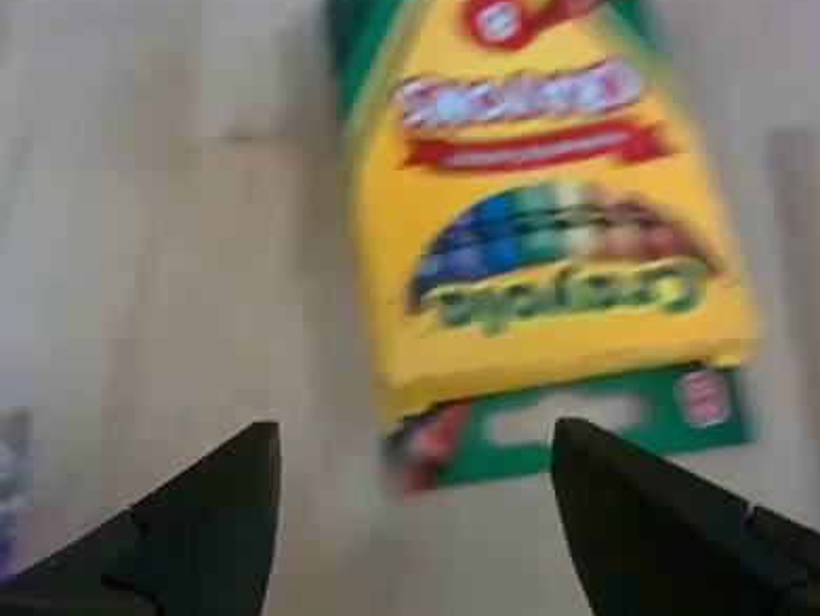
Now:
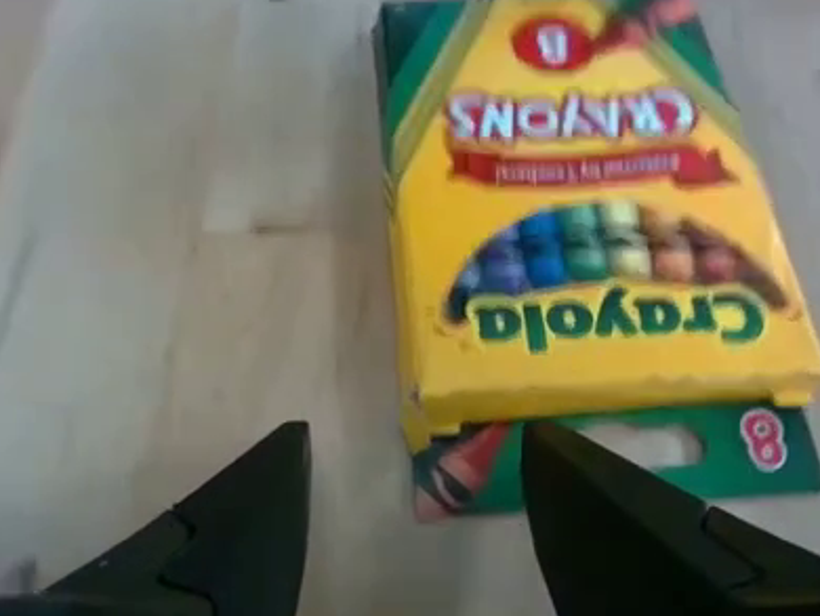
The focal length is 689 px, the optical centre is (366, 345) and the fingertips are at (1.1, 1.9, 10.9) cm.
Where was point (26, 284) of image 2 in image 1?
[21, 182]
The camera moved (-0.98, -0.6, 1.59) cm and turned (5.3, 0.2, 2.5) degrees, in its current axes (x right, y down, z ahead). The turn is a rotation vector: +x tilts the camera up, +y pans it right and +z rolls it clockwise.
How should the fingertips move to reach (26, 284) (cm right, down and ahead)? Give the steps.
Same point in image 1: (21, 182)
Lens distortion: small
Corrected for the turn = (21, 182) rotated by (-5.3, -0.2, -2.5) degrees = (18, 263)
Shift in y = 263 - 284 = -21 px
Pixels from centre = 263 - 345 = -82 px
Depth = (focal length · move down - pixels from centre · move ahead) / shift = (689 · (-0.6) - (-82) · 1.59) / (-21) = (-413.4 - (-130.38)) / (-21) = -283.02 / (-21) = 13.5 cm
Right of the camera = (x - centre x) · depth / focal length = (26 - 366) · 13.5 / 689 = -6.7 cm
Down from the camera = (y - centre y) · depth / focal length = (284 - 345) · 13.5 / 689 = -1.2 cm
Offset = (right, down, depth) - fingertips = (-6.7, -1.2, 13.5) - (1.1, 1.9, 10.9) = (-7.8, -3.1, 2.6) cm
Between the fingers? no
